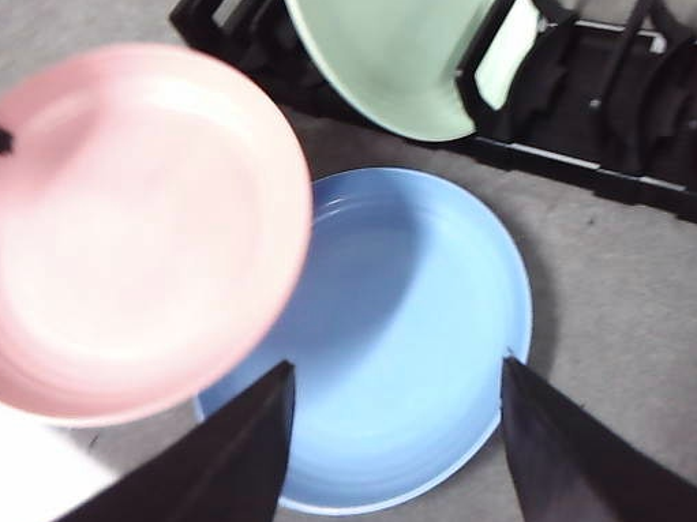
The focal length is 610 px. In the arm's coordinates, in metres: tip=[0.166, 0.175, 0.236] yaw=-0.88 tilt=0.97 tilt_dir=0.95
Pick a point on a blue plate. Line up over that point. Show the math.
Blue plate: pixel (397, 329)
Going straight down, the gripper lands at: (543, 518)
Offset right in the image ≈ -0.070 m
Offset up in the image ≈ 0.099 m
Image right, in the arm's axes = (cos(yaw), sin(yaw)) = (cos(-0.88), sin(-0.88)) = (0.637, -0.771)
Image up, in the arm's axes = (-sin(yaw), cos(yaw)) = (0.771, 0.637)
Move = offset right × image right + offset up × image up = -0.070 × (0.637, -0.771) + 0.099 × (0.771, 0.637) = (0.032, 0.117) m
New position = tip + move = (0.166, 0.175) + (0.032, 0.117) = (0.198, 0.292) m
Length of the move = √(0.032² + 0.117²) = 0.121 m
Lined up already (within 0.02 m)? 0.121 ≥ 0.02, so no
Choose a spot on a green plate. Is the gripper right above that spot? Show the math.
Green plate: pixel (392, 11)
Going straight down, the gripper lands at: (543, 518)
Offset right in the image ≈ -0.045 m
Offset up in the image ≈ 0.264 m
Image right, in the arm's axes = (cos(yaw), sin(yaw)) = (cos(-0.88), sin(-0.88)) = (0.637, -0.771)
Image up, in the arm's axes = (-sin(yaw), cos(yaw)) = (0.771, 0.637)
Move = offset right × image right + offset up × image up = -0.045 × (0.637, -0.771) + 0.264 × (0.771, 0.637) = (0.175, 0.203) m
New position = tip + move = (0.166, 0.175) + (0.175, 0.203) = (0.341, 0.378) m
Length of the move = √(0.175² + 0.203²) = 0.268 m
Lined up (within 0.02 m)? 0.268 ≥ 0.02, so no
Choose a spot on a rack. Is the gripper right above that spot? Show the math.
Rack: pixel (656, 139)
Going straight down, the gripper lands at: (543, 518)
Offset right in the image ≈ 0.090 m
Offset up in the image ≈ 0.193 m
Image right, in the arm's axes = (cos(yaw), sin(yaw)) = (cos(-0.88), sin(-0.88)) = (0.637, -0.771)
Image up, in the arm's axes = (-sin(yaw), cos(yaw)) = (0.771, 0.637)
Move = offset right × image right + offset up × image up = 0.090 × (0.637, -0.771) + 0.193 × (0.771, 0.637) = (0.206, 0.054) m
New position = tip + move = (0.166, 0.175) + (0.206, 0.054) = (0.372, 0.229) m
Length of the move = √(0.206² + 0.054²) = 0.213 m
Lined up (within 0.02 m)? 0.213 ≥ 0.02, so no
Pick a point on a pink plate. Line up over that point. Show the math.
Pink plate: pixel (124, 226)
Going straight down, the gripper lands at: (543, 518)
Offset right in the image ≈ -0.185 m
Offset up in the image ≈ 0.129 m
Image right, in the arm's axes = (cos(yaw), sin(yaw)) = (cos(-0.88), sin(-0.88)) = (0.637, -0.771)
Image up, in the arm's axes = (-sin(yaw), cos(yaw)) = (0.771, 0.637)
Move = offset right × image right + offset up × image up = -0.185 × (0.637, -0.771) + 0.129 × (0.771, 0.637) = (-0.018, 0.225) m
New position = tip + move = (0.166, 0.175) + (-0.018, 0.225) = (0.148, 0.400) m
Length of the move = √((-0.018)² + 0.225²) = 0.226 m
Lined up already (within 0.02 m)? 0.226 ≥ 0.02, so no
